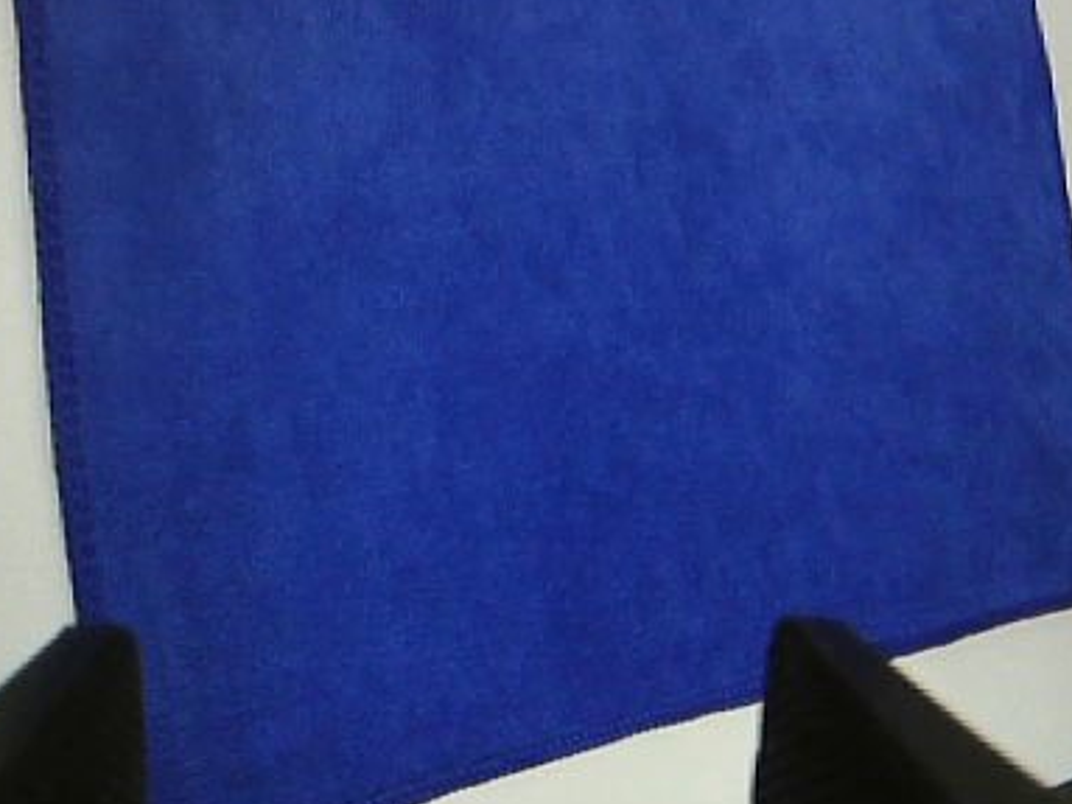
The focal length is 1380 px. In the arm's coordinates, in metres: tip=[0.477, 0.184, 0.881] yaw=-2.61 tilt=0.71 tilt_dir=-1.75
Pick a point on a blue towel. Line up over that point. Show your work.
Blue towel: at (555, 239)
Spot straight below the gripper: (18, 636)
Gap right in the image: about 0.121 m
Gap up in the image: about 0.091 m
Image right, in the arm's axes = (cos(yaw), sin(yaw)) = (cos(-2.61), sin(-2.61)) = (-0.862, -0.507)
Image up, in the arm's axes = (-sin(yaw), cos(yaw)) = (0.507, -0.862)
Move = gap right * image right + gap up * image up = 0.121 * (-0.862, -0.507) + 0.091 * (0.507, -0.862) = (-0.058, -0.140) m
Target = tip + move = (0.477, 0.184) + (-0.058, -0.140) = (0.419, 0.044) m
Length of the move = sqrt((-0.058)^2 + (-0.140)^2) = 0.152 m
Lined up before moving (within 0.02 m)? 0.152 >= 0.02, so no
